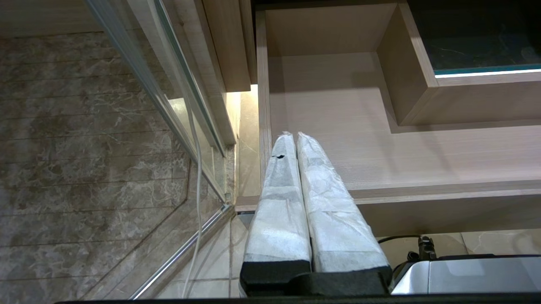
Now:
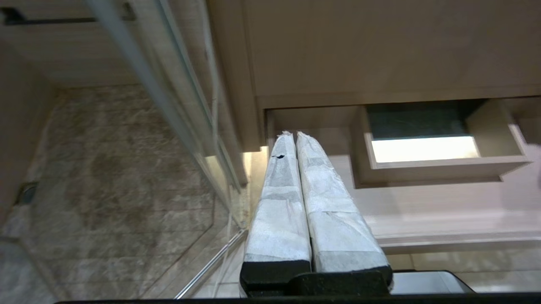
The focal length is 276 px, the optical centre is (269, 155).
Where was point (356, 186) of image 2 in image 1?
[391, 131]
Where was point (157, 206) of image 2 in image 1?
[112, 176]
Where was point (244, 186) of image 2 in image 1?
[230, 148]
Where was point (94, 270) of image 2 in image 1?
[16, 264]
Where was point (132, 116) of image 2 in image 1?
[89, 67]
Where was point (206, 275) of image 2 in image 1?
[173, 269]
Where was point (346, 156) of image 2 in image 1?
[377, 89]
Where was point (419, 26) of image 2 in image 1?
out of view
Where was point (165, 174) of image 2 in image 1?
[126, 136]
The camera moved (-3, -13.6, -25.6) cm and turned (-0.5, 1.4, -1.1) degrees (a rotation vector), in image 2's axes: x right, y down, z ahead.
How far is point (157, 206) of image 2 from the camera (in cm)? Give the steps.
In image 1: (112, 176)
Lens distortion: small
Without the rotation = (112, 176) rotated by (0.5, -1.4, 1.1) degrees = (103, 171)
Shift in x = 103 - 157 = -54 px
Pixels from centre = 103 - 269 = -166 px
Depth = (focal length * move right - pixels from centre * move ahead) / shift = (276 * (-3) - (-166) * (-25.6)) / (-54) = (-828 - 4249.6) / (-54) = -5077.6 / (-54) = 94.0 cm
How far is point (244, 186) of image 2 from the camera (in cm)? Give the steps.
In image 1: (230, 148)
Lens distortion: small
Without the rotation = (230, 148) rotated by (0.5, -1.4, 1.1) degrees = (223, 145)
Shift in y = 145 - 186 = -41 px
Pixels from centre = 145 - 155 = -10 px
Depth = (focal length * move down - pixels from centre * move ahead) / shift = (276 * (-13.6) - (-10) * (-25.6)) / (-41) = (-3753.6 - 256) / (-41) = -4009.6 / (-41) = 97.8 cm
